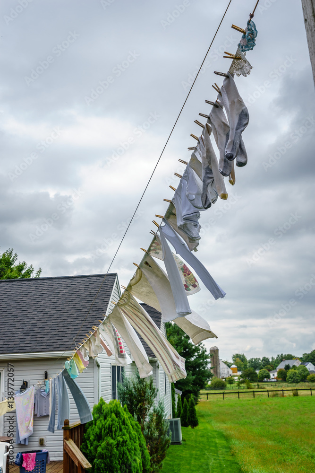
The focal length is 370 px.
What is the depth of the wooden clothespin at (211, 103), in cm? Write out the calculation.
Endpoints: (205, 100), (219, 106)
Physical span ≈ 11.2 cm
Span in the image = √((219 - 205)² + (106 - 100)²) = 15 px
Distance = focal length × physical span / span in the image = 370 × 11.2 / 15 = 276.3 cm
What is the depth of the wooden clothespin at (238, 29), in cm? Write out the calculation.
Endpoints: (231, 25), (245, 32)
Physical span ≈ 9.7 cm
Span in the image = √((245 - 231)² + (32 - 25)²) = 16 px
Distance = focal length × physical span / span in the image = 370 × 9.7 / 16 = 224.3 cm
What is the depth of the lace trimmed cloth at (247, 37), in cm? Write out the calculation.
Endpoints: (253, 21), (240, 51)
Physical span ≈ 20.5 cm
Span in the image = √((253 - 240)² + (51 - 21)²) = 33 px
Distance = focal length × physical span / span in the image = 370 × 20.5 / 33 = 229.8 cm
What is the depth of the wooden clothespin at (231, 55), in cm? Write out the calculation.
Endpoints: (223, 56), (241, 58)
Physical span ≈ 12.2 cm
Span in the image = √((241 - 223)² + (58 - 56)²) = 18 px
Distance = focal length × physical span / span in the image = 370 × 12.2 / 18 = 250.8 cm
